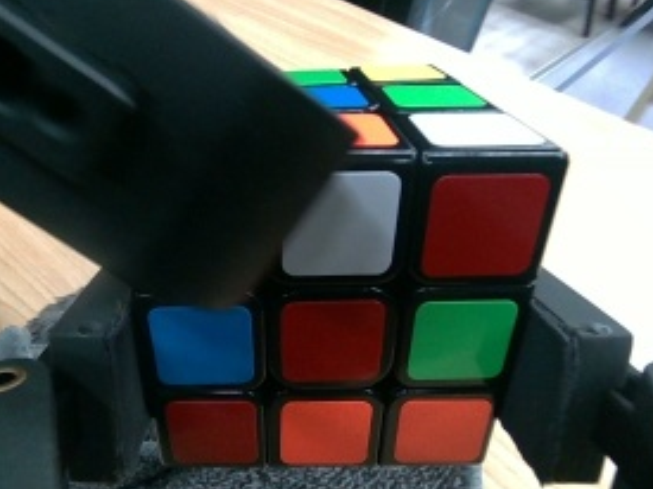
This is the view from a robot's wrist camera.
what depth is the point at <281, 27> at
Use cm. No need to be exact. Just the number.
48
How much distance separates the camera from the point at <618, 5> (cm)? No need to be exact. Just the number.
327
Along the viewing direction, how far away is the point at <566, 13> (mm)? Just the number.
3130
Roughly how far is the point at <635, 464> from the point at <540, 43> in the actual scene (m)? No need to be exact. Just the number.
2.91
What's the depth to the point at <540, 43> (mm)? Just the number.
2620
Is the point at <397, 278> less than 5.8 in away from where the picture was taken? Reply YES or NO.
YES
